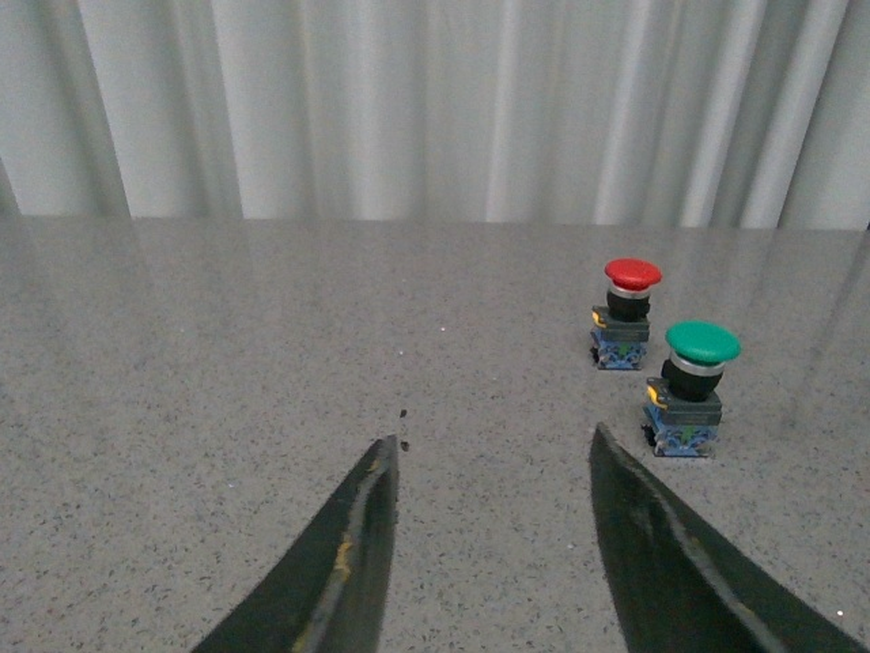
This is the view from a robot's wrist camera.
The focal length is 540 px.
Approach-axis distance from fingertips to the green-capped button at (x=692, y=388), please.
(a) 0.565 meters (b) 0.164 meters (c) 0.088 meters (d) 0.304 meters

(b) 0.164 meters

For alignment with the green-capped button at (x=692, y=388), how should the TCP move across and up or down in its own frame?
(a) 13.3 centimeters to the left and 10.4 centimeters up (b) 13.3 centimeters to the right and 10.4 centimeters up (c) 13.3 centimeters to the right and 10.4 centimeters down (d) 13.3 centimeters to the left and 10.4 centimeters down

(c) 13.3 centimeters to the right and 10.4 centimeters down

